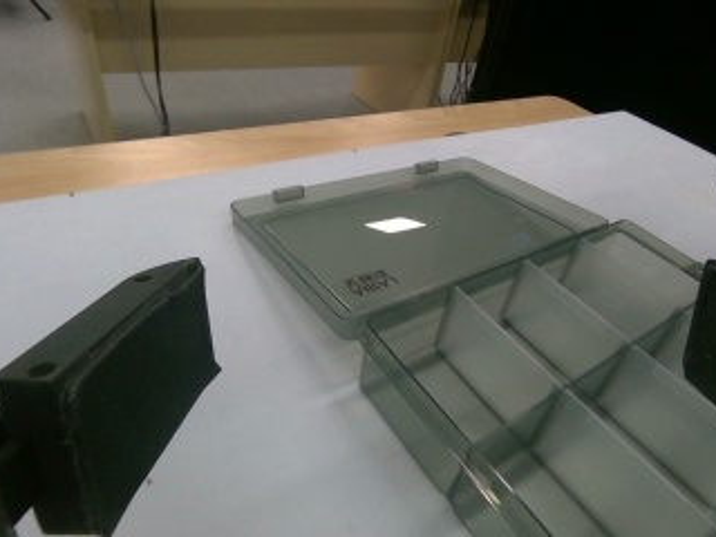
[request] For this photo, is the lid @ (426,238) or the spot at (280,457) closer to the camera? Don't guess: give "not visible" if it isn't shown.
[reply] the spot at (280,457)
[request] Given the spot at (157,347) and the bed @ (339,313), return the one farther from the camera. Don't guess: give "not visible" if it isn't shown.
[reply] not visible
